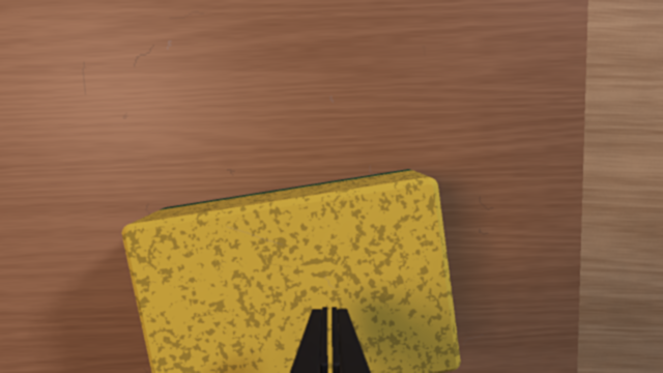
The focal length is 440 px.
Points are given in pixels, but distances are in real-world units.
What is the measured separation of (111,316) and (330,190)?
109 millimetres

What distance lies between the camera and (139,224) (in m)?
0.142

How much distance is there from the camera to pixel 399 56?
0.561ft

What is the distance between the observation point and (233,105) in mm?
172

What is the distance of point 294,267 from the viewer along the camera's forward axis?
14.3 centimetres

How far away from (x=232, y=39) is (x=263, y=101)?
0.026 metres

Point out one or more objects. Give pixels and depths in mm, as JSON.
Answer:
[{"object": "sponge", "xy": [290, 264], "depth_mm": 143}]

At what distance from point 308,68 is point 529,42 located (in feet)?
0.283

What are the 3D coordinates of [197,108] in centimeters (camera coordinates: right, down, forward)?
(-5.2, -3.0, 17.2)

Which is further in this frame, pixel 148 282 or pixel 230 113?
pixel 230 113

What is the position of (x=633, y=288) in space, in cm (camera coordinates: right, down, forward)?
(12.6, 4.2, 18.4)

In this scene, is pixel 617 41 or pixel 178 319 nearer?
pixel 178 319

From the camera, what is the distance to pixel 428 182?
0.463 feet

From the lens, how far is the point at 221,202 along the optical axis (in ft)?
0.530

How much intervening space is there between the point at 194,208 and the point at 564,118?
0.146 metres

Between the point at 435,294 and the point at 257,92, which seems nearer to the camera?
the point at 435,294

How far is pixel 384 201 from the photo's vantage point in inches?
5.55

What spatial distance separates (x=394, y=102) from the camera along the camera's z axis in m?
0.173
